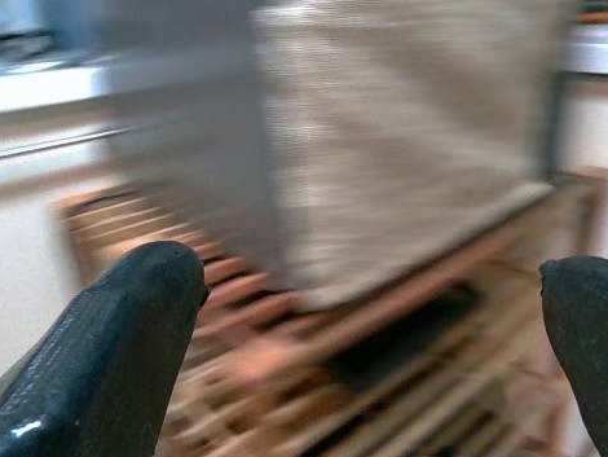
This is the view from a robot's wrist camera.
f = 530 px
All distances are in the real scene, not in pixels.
A straight line from the point at (242, 376) to the point at (437, 234) would be 21.5 cm long.
Between the point at (437, 234) and the point at (404, 43), the one closer to the camera is the point at (404, 43).
Along the optical axis, the point at (221, 418) is offset behind the point at (242, 376) by 20.7 cm.
